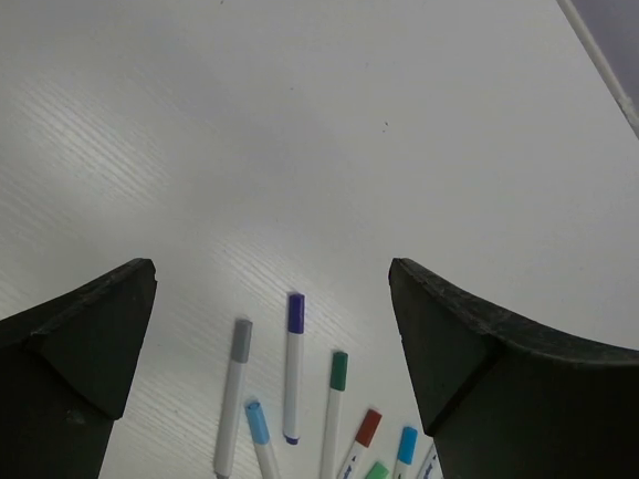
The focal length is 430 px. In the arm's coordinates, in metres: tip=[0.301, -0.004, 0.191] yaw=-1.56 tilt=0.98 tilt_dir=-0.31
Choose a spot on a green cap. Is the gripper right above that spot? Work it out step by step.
Green cap: at (339, 368)
Going straight down, the gripper lands at: (175, 245)
Error right in the picture ≈ 0.137 m
Error up in the picture ≈ -0.107 m
Picture right, in the arm's axes = (cos(yaw), sin(yaw)) = (cos(-1.56), sin(-1.56)) = (0.011, -1.000)
Picture up, in the arm's axes = (-sin(yaw), cos(yaw)) = (1.000, 0.011)
Move = error right · picture right + error up · picture up = 0.137 · (0.011, -1.000) + (-0.107) · (1.000, 0.011) = (-0.105, -0.138) m
Goal = tip + move = (0.301, -0.004) + (-0.105, -0.138) = (0.196, -0.142) m
Length of the move = √((-0.105)² + (-0.138)²) = 0.173 m
Lined up (within 0.02 m)? 0.173 ≥ 0.02, so no
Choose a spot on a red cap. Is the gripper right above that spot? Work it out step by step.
Red cap: at (368, 427)
Going straight down, the gripper lands at: (175, 245)
Error right in the picture ≈ 0.168 m
Error up in the picture ≈ -0.165 m
Picture right, in the arm's axes = (cos(yaw), sin(yaw)) = (cos(-1.56), sin(-1.56)) = (0.011, -1.000)
Picture up, in the arm's axes = (-sin(yaw), cos(yaw)) = (1.000, 0.011)
Move = error right · picture right + error up · picture up = 0.168 · (0.011, -1.000) + (-0.165) · (1.000, 0.011) = (-0.163, -0.170) m
Goal = tip + move = (0.301, -0.004) + (-0.163, -0.170) = (0.138, -0.174) m
Length of the move = √((-0.163)² + (-0.170)²) = 0.236 m
Lined up (within 0.02 m)? 0.236 ≥ 0.02, so no
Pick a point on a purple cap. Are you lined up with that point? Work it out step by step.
Purple cap: at (295, 311)
Going straight down, the gripper lands at: (175, 245)
Error right in the picture ≈ 0.094 m
Error up in the picture ≈ -0.054 m
Picture right, in the arm's axes = (cos(yaw), sin(yaw)) = (cos(-1.56), sin(-1.56)) = (0.011, -1.000)
Picture up, in the arm's axes = (-sin(yaw), cos(yaw)) = (1.000, 0.011)
Move = error right · picture right + error up · picture up = 0.094 · (0.011, -1.000) + (-0.054) · (1.000, 0.011) = (-0.053, -0.095) m
Goal = tip + move = (0.301, -0.004) + (-0.053, -0.095) = (0.248, -0.099) m
Length of the move = √((-0.053)² + (-0.095)²) = 0.109 m
Lined up (within 0.02 m)? 0.109 ≥ 0.02, so no
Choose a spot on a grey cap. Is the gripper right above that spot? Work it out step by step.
Grey cap: at (242, 337)
Going straight down, the gripper lands at: (175, 245)
Error right in the picture ≈ 0.050 m
Error up in the picture ≈ -0.071 m
Picture right, in the arm's axes = (cos(yaw), sin(yaw)) = (cos(-1.56), sin(-1.56)) = (0.011, -1.000)
Picture up, in the arm's axes = (-sin(yaw), cos(yaw)) = (1.000, 0.011)
Move = error right · picture right + error up · picture up = 0.050 · (0.011, -1.000) + (-0.071) · (1.000, 0.011) = (-0.070, -0.051) m
Goal = tip + move = (0.301, -0.004) + (-0.070, -0.051) = (0.231, -0.055) m
Length of the move = √((-0.070)² + (-0.051)²) = 0.087 m
Lined up (within 0.02 m)? 0.087 ≥ 0.02, so no
